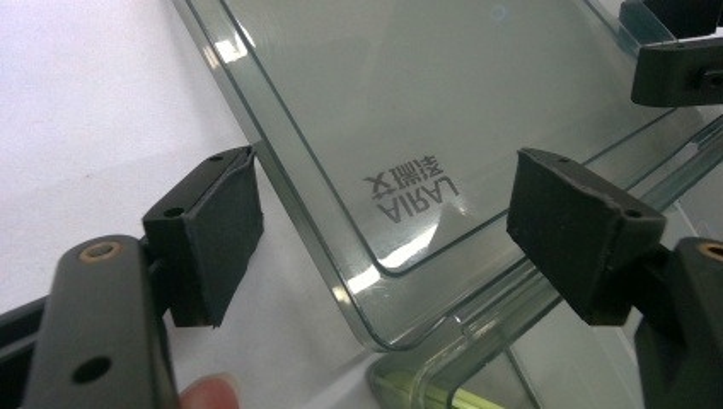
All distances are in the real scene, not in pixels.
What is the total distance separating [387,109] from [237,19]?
55mm

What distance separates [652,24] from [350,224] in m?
0.206

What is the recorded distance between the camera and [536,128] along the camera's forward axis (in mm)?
155

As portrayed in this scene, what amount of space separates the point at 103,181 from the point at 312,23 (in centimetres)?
8.3

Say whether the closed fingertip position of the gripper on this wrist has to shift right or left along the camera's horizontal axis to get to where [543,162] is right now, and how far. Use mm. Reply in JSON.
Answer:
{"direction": "right", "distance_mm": 35}

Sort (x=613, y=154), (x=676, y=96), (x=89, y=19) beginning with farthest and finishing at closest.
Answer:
1. (x=613, y=154)
2. (x=676, y=96)
3. (x=89, y=19)

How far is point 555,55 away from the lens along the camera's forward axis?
177mm

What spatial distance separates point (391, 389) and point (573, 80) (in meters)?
0.165

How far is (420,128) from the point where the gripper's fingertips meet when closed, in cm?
3.1

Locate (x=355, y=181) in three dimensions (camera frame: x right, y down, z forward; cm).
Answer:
(-0.2, -0.7, 10.6)

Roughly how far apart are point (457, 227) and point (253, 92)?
0.240 feet

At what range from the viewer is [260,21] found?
11.9cm

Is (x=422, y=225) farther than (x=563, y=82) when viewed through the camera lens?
No

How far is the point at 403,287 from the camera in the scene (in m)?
0.102

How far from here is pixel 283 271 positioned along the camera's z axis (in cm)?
10.2

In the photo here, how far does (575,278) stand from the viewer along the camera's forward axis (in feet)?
0.232

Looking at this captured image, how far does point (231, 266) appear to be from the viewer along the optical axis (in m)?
0.077

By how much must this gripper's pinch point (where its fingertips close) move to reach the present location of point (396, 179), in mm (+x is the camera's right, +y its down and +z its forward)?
(6, -3, 4)

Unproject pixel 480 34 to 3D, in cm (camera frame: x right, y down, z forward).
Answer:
(5.1, -7.4, 16.0)

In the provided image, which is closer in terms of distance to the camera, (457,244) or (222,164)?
(222,164)

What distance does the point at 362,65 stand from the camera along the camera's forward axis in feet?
0.426

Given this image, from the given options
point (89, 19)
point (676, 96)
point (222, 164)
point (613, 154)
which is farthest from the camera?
point (613, 154)

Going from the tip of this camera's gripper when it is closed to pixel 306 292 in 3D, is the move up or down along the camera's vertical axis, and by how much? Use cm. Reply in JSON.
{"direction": "down", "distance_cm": 2.9}

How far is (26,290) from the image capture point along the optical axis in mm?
80

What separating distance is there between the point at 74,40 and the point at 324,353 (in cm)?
10.7

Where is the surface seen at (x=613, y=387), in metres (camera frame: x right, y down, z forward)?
(0.093, 0.068, 0.136)

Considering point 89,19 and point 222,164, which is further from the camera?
point 89,19
